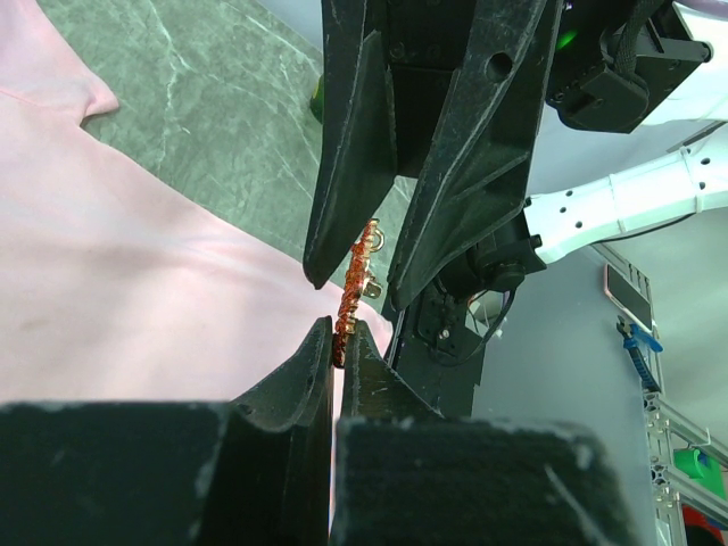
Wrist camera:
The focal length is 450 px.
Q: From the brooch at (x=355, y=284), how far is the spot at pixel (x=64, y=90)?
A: ~16.1 inches
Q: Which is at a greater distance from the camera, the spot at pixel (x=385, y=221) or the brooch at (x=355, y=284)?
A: The spot at pixel (x=385, y=221).
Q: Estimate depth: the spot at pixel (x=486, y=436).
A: About 1.3 inches.
